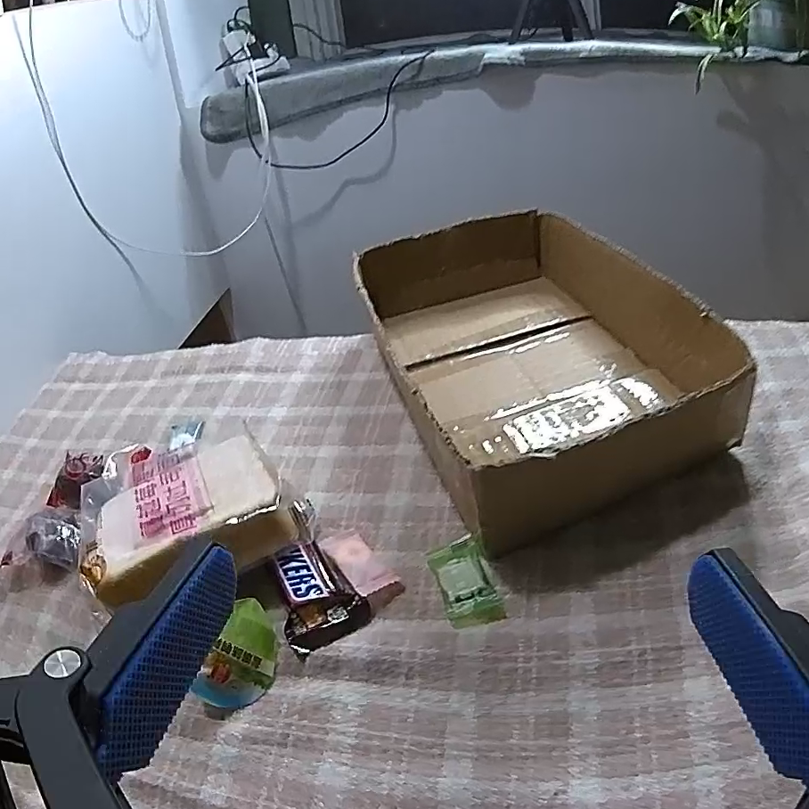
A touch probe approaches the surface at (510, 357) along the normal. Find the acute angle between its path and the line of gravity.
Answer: 5 degrees
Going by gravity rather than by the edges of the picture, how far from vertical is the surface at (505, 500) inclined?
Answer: 3 degrees
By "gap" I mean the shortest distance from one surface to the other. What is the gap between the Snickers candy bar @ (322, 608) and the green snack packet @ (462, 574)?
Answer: 3.4 centimetres
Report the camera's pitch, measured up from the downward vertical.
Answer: 53 degrees
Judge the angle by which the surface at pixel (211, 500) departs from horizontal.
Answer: 5 degrees
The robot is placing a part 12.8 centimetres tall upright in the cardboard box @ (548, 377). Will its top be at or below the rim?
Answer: nope
